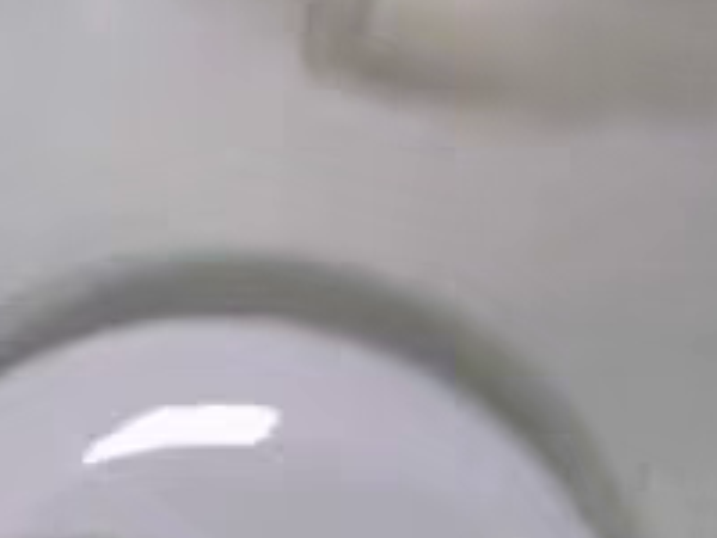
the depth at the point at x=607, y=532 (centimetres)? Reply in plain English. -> The z-distance from the camera to the point at x=607, y=532 is 44.8 centimetres.
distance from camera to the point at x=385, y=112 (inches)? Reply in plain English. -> From the lens, the point at x=385, y=112 is about 17.6 inches away.
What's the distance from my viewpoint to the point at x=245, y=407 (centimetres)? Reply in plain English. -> Looking through the camera, the point at x=245, y=407 is about 41.5 centimetres away.
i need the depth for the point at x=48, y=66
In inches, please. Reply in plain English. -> Along the camera's viewing axis, the point at x=48, y=66 is 16.9 inches out.
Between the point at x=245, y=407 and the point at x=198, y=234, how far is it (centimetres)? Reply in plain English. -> The distance from the point at x=198, y=234 to the point at x=245, y=407 is 6.7 centimetres.
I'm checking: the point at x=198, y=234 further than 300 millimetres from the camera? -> yes
